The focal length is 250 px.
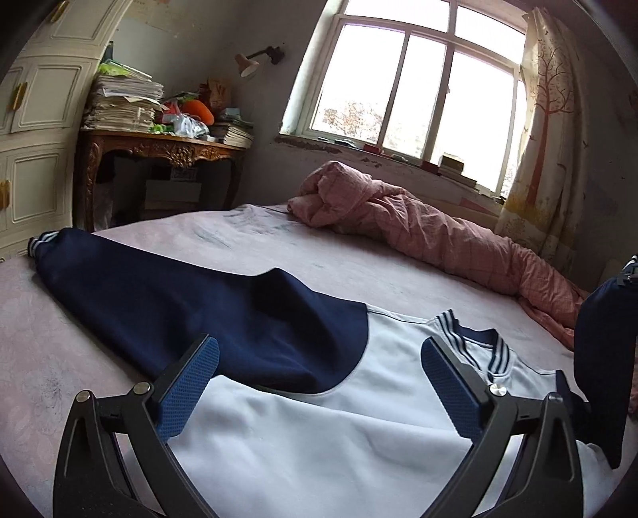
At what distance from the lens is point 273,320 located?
28.7 cm

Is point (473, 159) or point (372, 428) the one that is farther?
point (473, 159)

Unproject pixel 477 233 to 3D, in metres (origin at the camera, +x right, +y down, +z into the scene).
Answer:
(0.594, -0.123, 0.762)

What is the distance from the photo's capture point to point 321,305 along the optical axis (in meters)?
0.317

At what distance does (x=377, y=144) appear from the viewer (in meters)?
1.181

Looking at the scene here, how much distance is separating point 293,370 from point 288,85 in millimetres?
1424

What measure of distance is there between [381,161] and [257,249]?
849mm

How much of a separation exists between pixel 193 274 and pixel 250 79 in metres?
1.421

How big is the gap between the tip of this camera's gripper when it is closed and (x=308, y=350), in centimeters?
14.1

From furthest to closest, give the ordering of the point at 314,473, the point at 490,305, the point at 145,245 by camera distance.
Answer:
the point at 490,305, the point at 145,245, the point at 314,473

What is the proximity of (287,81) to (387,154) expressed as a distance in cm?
70.4

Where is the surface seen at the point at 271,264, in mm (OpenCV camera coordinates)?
(-86, -5, 455)

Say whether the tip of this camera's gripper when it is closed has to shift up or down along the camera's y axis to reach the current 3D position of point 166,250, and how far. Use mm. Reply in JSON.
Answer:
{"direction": "up", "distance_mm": 64}

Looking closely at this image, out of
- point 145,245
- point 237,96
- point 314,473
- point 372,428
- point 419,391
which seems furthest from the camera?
point 237,96

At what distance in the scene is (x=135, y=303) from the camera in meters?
0.224

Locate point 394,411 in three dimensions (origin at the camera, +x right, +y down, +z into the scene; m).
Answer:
(0.077, 0.144, 0.205)

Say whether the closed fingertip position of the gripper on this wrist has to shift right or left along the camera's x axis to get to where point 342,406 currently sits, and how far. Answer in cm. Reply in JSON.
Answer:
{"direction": "right", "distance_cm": 2.4}

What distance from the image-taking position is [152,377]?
155mm

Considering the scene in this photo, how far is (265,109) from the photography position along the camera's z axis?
1163 mm

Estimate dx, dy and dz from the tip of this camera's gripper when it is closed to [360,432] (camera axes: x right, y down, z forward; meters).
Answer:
(0.033, 0.090, 0.022)

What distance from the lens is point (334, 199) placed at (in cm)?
76.3

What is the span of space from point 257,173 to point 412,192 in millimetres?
823

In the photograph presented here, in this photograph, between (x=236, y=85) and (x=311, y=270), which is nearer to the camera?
(x=311, y=270)

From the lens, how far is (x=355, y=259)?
621mm

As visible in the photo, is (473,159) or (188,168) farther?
(188,168)

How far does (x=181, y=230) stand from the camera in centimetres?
47.3

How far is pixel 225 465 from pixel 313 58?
1695 mm
